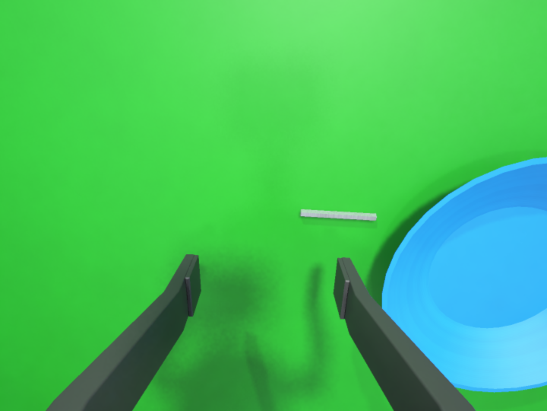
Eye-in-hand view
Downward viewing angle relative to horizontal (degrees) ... 68°
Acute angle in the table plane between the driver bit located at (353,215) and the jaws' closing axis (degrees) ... 1°
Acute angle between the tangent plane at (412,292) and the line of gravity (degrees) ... 58°
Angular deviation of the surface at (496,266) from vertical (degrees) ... 90°
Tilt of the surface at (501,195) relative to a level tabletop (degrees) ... 31°
